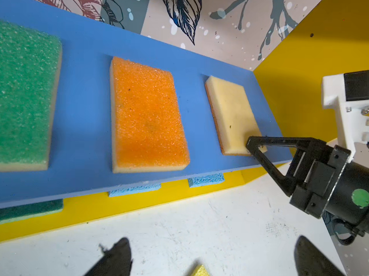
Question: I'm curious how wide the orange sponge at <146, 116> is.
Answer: 6.8 cm

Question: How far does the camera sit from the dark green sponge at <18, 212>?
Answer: 20.5 cm

